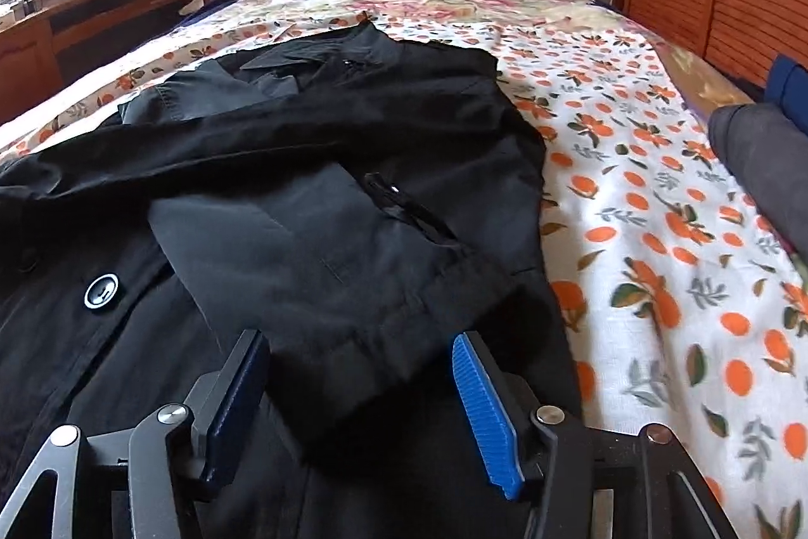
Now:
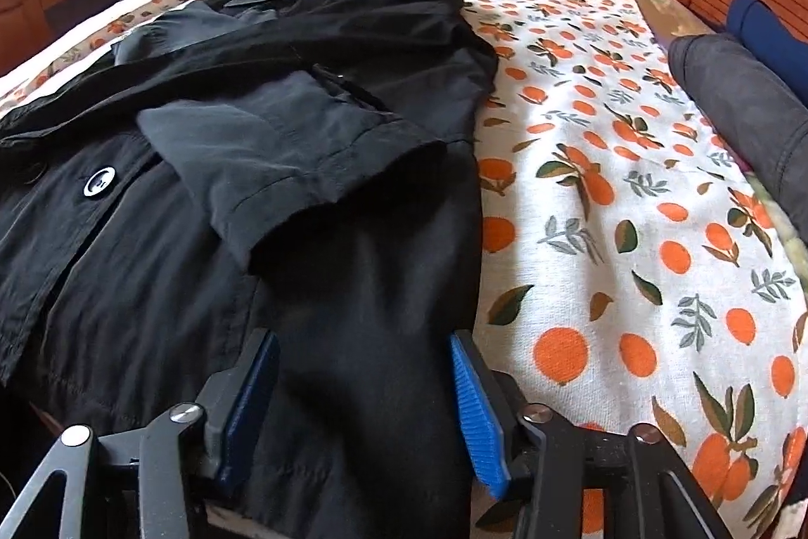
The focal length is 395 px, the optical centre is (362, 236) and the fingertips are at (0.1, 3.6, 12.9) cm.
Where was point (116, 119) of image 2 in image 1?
[123, 205]
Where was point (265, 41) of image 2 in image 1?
[294, 121]
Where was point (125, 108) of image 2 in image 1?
[133, 191]
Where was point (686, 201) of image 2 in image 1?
[745, 308]
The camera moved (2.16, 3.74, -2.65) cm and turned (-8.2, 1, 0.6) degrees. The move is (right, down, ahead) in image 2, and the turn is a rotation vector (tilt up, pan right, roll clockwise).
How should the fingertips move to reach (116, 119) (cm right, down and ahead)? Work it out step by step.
In image 1: (123, 205)
Lens distortion: too large to triangulate
Depth by eye ≈ 24.3 cm
Right of the camera ≈ -18.4 cm
Down from the camera ≈ -8.7 cm
From the fingertips = (right, down, depth) - fingertips = (-18.4, -8.7, 24.3) - (0.1, 3.6, 12.9) = (-18.5, -12.3, 11.4) cm
Between the fingers? no
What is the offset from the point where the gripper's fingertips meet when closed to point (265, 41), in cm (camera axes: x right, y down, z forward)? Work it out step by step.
In image 1: (294, 121)
Lens distortion: too large to triangulate
Depth by eye ≈ 27.5 cm
Right of the camera ≈ -7.6 cm
Down from the camera ≈ -15.2 cm
From the fingertips = (right, down, depth) - fingertips = (-7.6, -15.2, 27.5) - (0.1, 3.6, 12.9) = (-7.7, -18.8, 14.6) cm
Between the fingers? no
